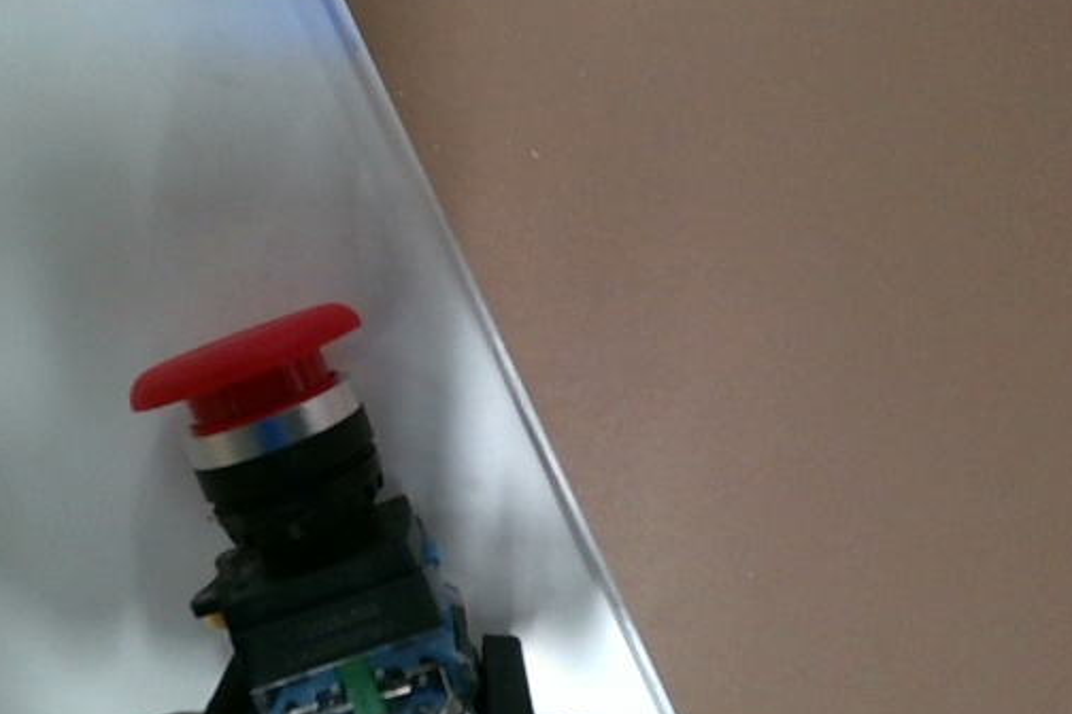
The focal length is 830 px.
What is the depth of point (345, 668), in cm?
13.3
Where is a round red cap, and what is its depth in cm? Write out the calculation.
Location: (262, 370)
Opposite edges: (236, 335), (265, 417)
Size in the image = √((265 - 236)² + (417 - 335)²) = 87 px
True size ≈ 1.4 cm
Depth = focal length · true size / size in the image = 830 · 1.4 / 87 = 13.4 cm
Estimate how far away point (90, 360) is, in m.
0.162
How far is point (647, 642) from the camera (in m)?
0.211
